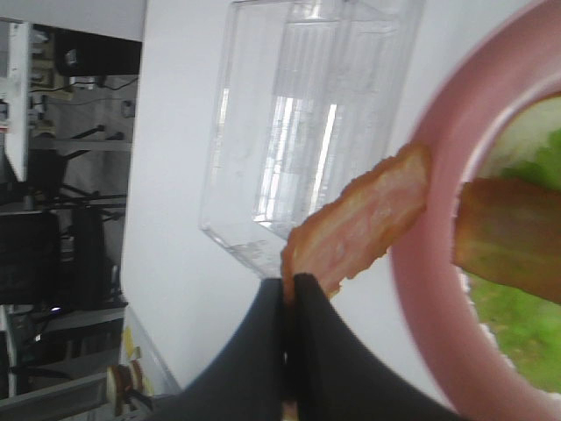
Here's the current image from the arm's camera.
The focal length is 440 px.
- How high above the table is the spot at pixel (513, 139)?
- Approximately 2.2 centimeters.
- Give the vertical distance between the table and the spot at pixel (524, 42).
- Approximately 1.9 centimeters.
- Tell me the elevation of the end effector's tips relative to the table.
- Approximately 14.4 centimeters.
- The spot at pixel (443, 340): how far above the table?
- Approximately 1.9 centimeters.
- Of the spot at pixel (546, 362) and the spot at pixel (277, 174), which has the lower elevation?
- The spot at pixel (277, 174).
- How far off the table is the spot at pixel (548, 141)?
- Approximately 2.5 centimeters.
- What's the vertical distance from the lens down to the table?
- Approximately 21.4 centimeters.
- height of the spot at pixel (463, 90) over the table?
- Approximately 2.2 centimeters.
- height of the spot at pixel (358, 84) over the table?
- Approximately 0.0 centimeters.
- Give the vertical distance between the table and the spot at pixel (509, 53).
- Approximately 2.0 centimeters.
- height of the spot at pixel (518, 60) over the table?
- Approximately 1.6 centimeters.
